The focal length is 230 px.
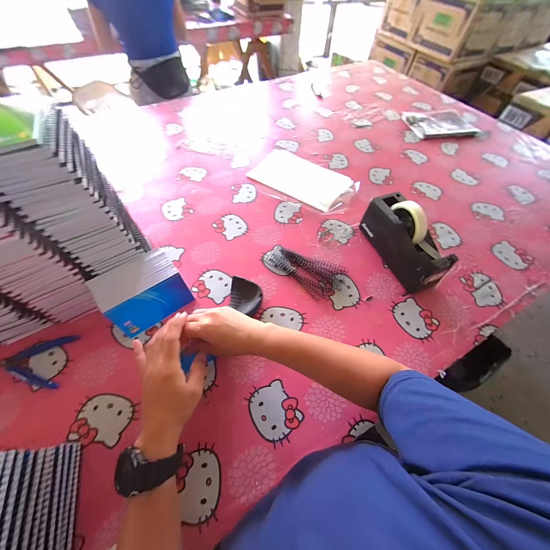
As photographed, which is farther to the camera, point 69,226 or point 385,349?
point 385,349

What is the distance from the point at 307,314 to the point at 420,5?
240.9 cm

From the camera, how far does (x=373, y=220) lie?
52.2cm

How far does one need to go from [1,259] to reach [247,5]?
6.802 ft

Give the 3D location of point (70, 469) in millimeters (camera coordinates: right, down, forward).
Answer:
(-278, 265, 320)

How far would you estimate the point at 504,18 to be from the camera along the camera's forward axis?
1.488m

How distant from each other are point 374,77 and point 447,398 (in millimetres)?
1317

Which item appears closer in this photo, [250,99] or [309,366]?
[309,366]

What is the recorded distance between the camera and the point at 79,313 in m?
0.441

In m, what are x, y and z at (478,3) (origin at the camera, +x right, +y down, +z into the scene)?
(1.177, -1.569, 1.354)

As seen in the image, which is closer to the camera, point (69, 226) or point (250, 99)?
point (69, 226)

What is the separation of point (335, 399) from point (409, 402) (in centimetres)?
15.3

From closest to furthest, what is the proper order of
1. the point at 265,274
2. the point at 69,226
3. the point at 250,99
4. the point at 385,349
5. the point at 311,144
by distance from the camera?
the point at 69,226, the point at 385,349, the point at 265,274, the point at 311,144, the point at 250,99

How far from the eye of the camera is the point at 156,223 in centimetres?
57.7

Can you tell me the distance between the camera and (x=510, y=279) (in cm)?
50.8

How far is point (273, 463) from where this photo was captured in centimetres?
34.3

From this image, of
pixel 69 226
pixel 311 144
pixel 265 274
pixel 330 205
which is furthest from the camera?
pixel 311 144

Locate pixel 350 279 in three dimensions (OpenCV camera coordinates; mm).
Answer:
(161, 10, 502)

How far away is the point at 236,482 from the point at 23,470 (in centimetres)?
24.8

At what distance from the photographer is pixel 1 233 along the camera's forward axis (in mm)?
294

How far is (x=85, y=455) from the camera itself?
1.117 feet

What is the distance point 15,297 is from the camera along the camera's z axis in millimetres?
359

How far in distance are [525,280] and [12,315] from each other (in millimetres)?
988
